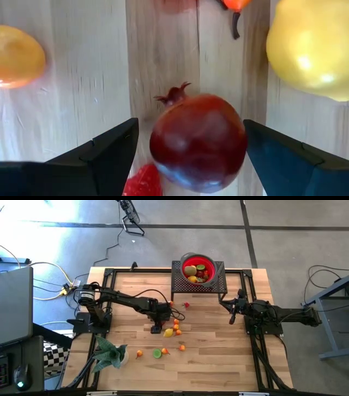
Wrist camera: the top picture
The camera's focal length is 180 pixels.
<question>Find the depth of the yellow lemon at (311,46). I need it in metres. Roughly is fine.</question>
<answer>approximately 0.08 metres</answer>
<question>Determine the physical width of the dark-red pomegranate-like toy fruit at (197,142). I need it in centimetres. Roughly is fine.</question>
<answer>approximately 4 centimetres</answer>
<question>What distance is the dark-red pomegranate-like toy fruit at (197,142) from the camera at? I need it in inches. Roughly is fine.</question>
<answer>approximately 3 inches</answer>
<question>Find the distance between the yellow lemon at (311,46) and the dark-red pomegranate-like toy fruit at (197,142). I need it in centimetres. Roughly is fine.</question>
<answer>approximately 7 centimetres</answer>
